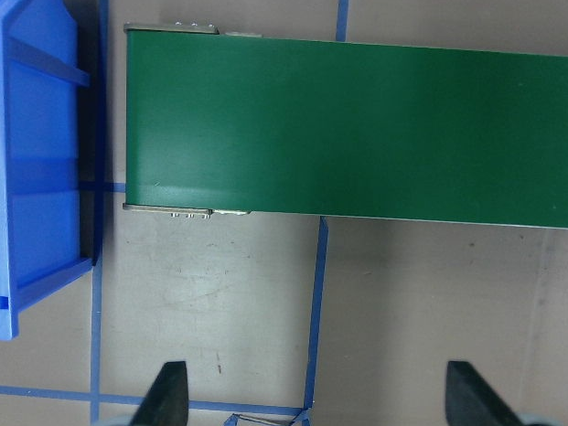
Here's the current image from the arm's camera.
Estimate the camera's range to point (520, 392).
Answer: 47.3 centimeters
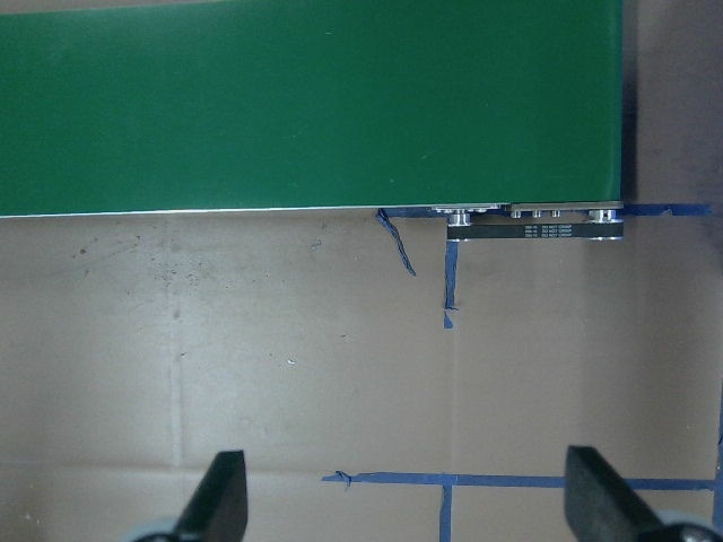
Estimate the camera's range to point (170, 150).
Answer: 39.0 centimeters
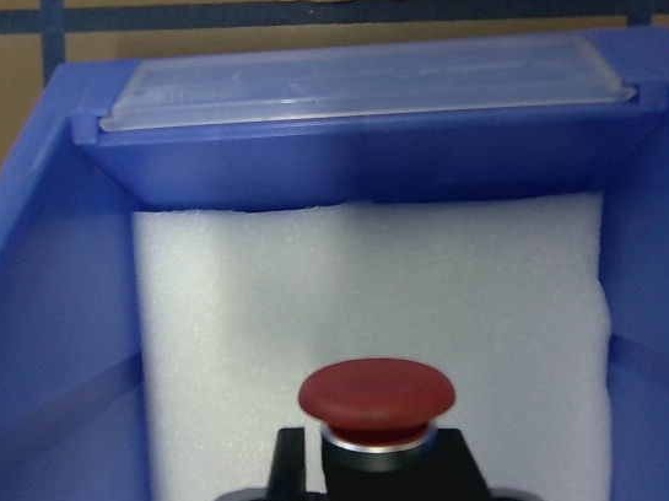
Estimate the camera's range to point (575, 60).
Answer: 17.6 centimeters
